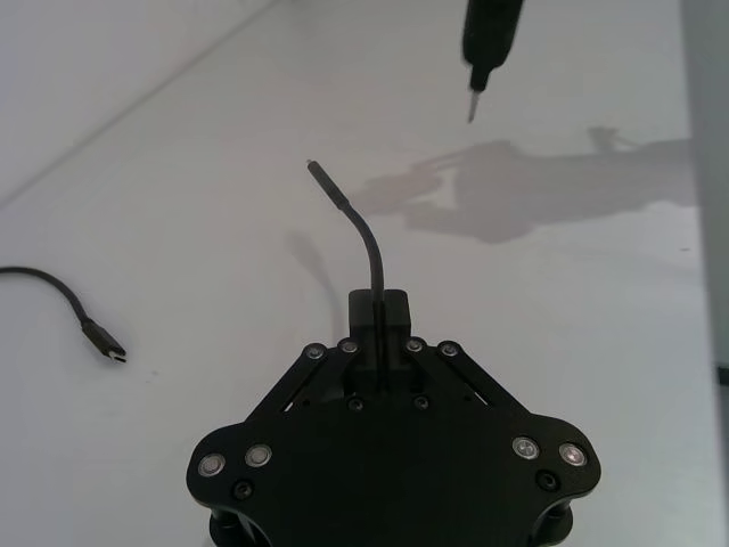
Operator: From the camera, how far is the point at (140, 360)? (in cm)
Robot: 22.2
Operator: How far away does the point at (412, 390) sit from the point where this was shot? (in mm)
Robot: 148
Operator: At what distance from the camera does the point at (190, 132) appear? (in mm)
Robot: 403
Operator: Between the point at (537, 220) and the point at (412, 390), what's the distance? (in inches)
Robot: 5.7
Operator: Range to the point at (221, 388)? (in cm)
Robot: 20.3
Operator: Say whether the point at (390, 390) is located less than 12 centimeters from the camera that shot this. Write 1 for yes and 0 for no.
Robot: 0
